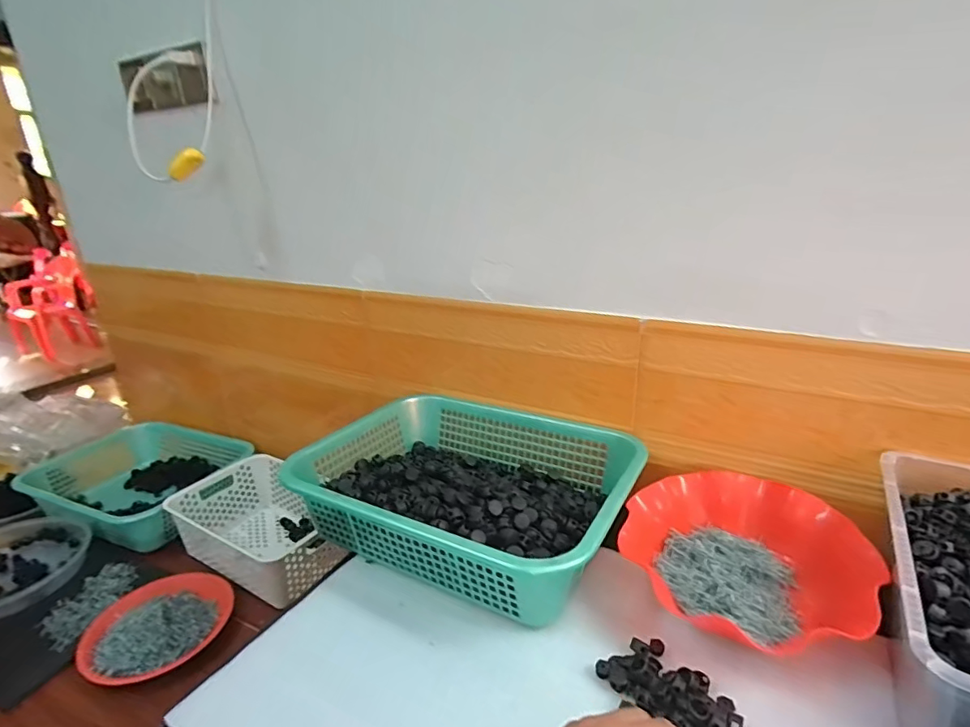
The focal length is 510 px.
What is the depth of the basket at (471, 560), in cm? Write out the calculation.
Opposite edges: (288, 456), (581, 577)
True span ~ 39.9 cm
Span in the image = sqrt((581 - 288)**2 + (577 - 456)**2) = 317 px
Distance from the camera = focal length * true span / span in the image = 510 * 39.9 / 317 = 64.2 cm
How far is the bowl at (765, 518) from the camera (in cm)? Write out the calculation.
Opposite edges: (618, 531), (880, 611)
True span ~ 28.1 cm
Span in the image = sqrt((880 - 618)**2 + (611 - 531)**2) = 274 px
Distance from the camera = focal length * true span / span in the image = 510 * 28.1 / 274 = 52.3 cm
